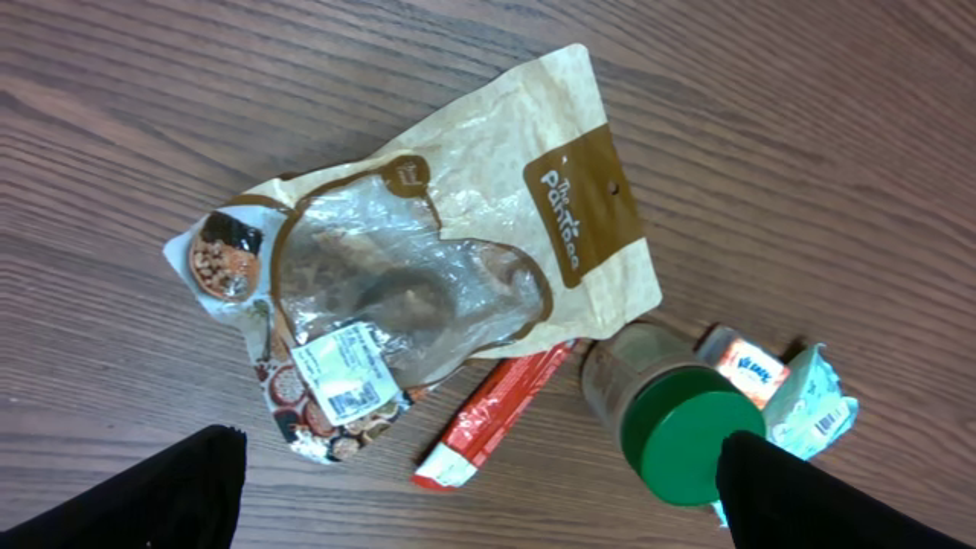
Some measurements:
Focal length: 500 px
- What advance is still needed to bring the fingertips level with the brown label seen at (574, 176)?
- 0.182 metres.
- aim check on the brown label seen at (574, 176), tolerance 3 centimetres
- No.
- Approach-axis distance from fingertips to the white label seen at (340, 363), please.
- 0.133 metres.
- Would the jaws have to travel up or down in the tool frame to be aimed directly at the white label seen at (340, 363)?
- Down.
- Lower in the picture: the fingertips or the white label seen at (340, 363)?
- The fingertips.
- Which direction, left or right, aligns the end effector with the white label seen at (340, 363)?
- Left.
